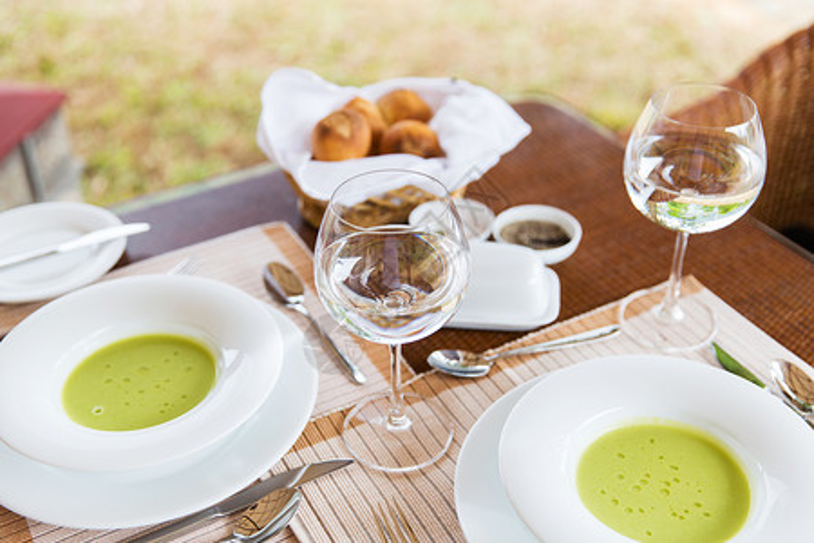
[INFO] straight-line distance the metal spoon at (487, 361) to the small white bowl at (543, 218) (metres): 0.24
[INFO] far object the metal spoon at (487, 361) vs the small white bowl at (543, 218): small white bowl
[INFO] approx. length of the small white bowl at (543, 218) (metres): 0.09
